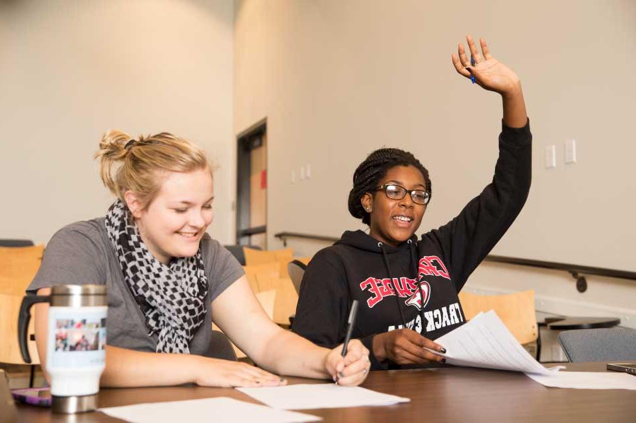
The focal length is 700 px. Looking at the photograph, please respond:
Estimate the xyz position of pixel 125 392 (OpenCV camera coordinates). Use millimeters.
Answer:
(-315, 295, 1145)

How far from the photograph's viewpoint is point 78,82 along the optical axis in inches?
354

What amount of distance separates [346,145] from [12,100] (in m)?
4.99

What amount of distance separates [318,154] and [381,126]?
1388mm

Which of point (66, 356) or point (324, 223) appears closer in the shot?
point (66, 356)

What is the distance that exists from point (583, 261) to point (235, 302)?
219 cm

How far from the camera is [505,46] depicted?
12.6 ft

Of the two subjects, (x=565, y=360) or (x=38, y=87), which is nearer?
(x=565, y=360)

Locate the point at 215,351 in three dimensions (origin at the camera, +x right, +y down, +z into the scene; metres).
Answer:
(-0.24, 0.33, 1.67)

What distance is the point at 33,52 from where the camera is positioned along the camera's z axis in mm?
8812

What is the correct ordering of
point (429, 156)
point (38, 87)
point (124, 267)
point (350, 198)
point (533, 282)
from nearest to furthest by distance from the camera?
point (124, 267)
point (350, 198)
point (533, 282)
point (429, 156)
point (38, 87)

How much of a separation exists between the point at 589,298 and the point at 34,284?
8.77ft

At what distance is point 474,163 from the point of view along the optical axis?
13.5 ft

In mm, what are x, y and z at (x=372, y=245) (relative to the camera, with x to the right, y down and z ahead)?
(156, 95, 1991)

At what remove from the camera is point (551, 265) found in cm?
344

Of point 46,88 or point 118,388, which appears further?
point 46,88

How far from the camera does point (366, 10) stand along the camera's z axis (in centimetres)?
559

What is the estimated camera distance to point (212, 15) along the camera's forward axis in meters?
9.72

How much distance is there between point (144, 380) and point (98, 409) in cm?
27

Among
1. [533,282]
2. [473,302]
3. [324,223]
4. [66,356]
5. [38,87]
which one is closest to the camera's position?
[66,356]

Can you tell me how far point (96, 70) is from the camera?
9055 mm

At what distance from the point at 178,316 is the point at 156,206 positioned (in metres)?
0.24

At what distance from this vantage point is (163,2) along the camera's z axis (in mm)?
9477
